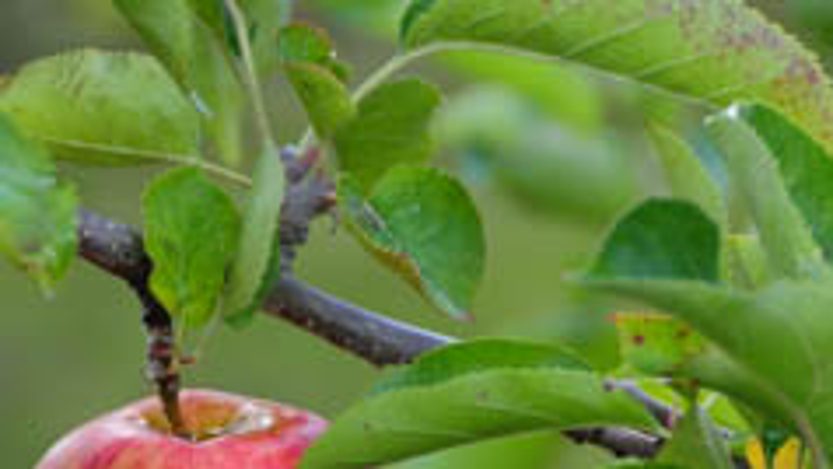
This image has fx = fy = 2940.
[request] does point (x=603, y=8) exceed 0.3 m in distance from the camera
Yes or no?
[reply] Yes
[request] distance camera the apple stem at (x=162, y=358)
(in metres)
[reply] 0.589 m.
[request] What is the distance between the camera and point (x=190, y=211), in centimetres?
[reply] Depth: 55.2 cm.
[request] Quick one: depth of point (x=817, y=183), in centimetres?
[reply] 53.6 cm, roughly.
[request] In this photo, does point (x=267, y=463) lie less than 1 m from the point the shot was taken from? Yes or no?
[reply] Yes
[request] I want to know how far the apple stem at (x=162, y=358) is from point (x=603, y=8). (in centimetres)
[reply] About 11.0 cm apart.
